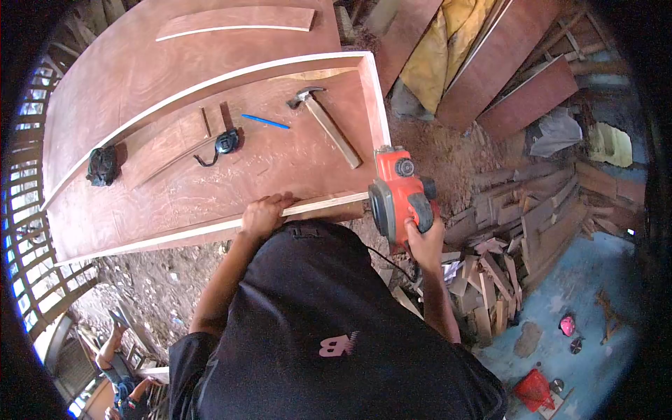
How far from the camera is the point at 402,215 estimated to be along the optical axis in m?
0.447

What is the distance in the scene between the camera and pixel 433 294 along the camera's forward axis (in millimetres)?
380

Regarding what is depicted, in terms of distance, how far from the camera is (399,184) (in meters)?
0.445

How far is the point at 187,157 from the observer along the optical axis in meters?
0.505

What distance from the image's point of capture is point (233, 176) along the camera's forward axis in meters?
0.550

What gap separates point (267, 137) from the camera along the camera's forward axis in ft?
1.756

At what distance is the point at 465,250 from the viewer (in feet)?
5.226

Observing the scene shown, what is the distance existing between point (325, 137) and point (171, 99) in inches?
17.91

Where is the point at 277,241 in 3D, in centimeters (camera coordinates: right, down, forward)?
(-10.9, 5.6, 40.6)

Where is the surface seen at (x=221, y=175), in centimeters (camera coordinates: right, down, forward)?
(-31.9, -10.5, 54.2)

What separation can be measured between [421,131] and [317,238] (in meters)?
1.430

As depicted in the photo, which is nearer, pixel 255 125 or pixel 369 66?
pixel 369 66

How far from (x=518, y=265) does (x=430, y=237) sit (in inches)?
75.34

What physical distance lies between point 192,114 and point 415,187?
1.934ft

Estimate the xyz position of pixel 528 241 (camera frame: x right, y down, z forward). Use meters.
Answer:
(1.852, 0.272, 1.394)

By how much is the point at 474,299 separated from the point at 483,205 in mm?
863

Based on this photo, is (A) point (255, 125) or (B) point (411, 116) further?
(B) point (411, 116)

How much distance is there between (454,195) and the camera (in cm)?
169.5

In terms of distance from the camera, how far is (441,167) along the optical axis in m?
1.623

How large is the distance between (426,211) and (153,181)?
770 mm
